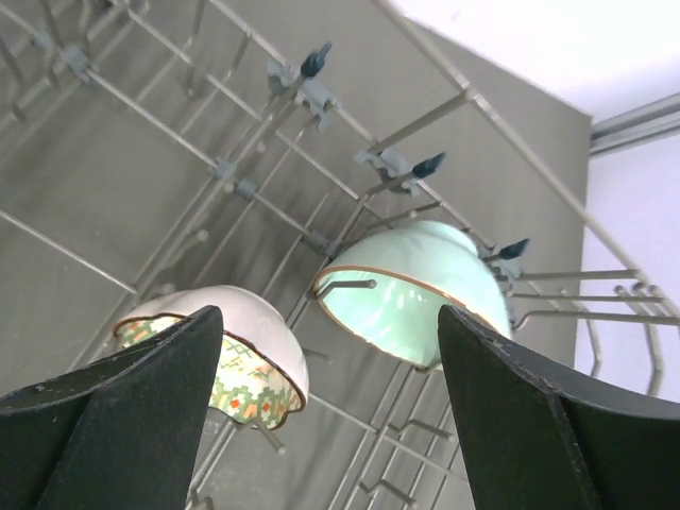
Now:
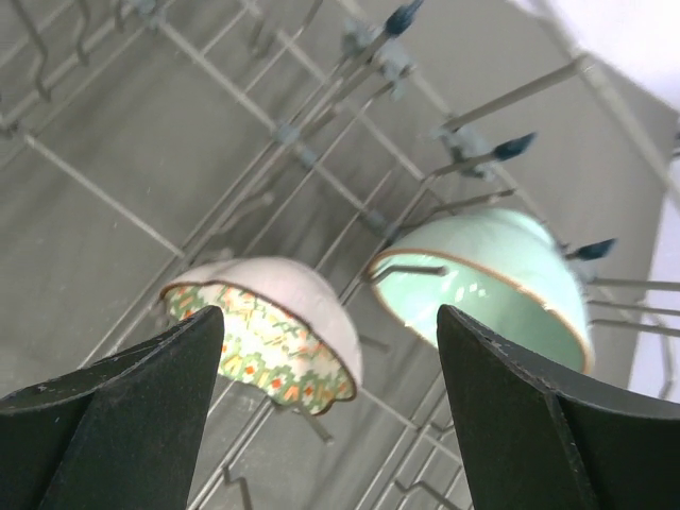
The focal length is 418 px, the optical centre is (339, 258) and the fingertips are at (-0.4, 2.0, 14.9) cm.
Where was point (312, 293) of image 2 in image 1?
[256, 316]
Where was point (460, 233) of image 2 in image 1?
[390, 247]
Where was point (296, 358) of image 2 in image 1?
[253, 377]
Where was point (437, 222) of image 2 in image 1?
[367, 239]
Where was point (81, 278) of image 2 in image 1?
[34, 324]
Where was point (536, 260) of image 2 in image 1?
[459, 266]
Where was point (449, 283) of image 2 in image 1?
[390, 292]
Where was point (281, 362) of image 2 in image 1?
[238, 383]
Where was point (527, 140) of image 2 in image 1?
[439, 159]
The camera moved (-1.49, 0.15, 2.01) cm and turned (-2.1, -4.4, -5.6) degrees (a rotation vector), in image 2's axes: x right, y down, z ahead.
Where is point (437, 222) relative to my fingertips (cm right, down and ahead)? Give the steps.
In image 1: (367, 239)
Lens distortion: small
Corrected for the turn = (367, 239) rotated by (2.1, 4.4, 5.6) degrees = (402, 228)
Disparity in x = 402 - 437 = -35 px
Pixels from centre = 402 - 339 = 63 px
Depth = (focal length · move right - pixels from centre · move ahead) / disparity = (418 · (-1.49) - 63 · 2.01) / (-35) = (-622.82 - 126.63) / (-35) = -749.45 / (-35) = 21.4 cm
Right of the camera = (x - centre x) · depth / focal length = (437 - 339) · 21.4 / 418 = 5.0 cm
Down from the camera = (y - centre y) · depth / focal length = (222 - 258) · 21.4 / 418 = -1.8 cm
From the fingertips = (right, down, depth) - fingertips = (5.0, -1.8, 21.4) - (-0.4, 2.0, 14.9) = (5.4, -3.8, 6.5) cm
Would closing now pinch that exact spot? no
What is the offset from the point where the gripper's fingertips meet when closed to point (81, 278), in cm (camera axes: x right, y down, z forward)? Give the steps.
In image 1: (34, 324)
Lens distortion: small
Corrected for the turn = (34, 324) rotated by (2.1, 4.4, 5.6) degrees = (78, 279)
Disparity in x = 78 - 81 = -3 px, too small to triangulate
Depth ≈ 23.3 cm
Right of the camera ≈ -14.6 cm
Down from the camera ≈ 1.2 cm
From the fingertips = (right, down, depth) - fingertips = (-14.6, 1.2, 23.3) - (-0.4, 2.0, 14.9) = (-14.2, -0.8, 8.4) cm
Would closing now pinch that exact spot? no
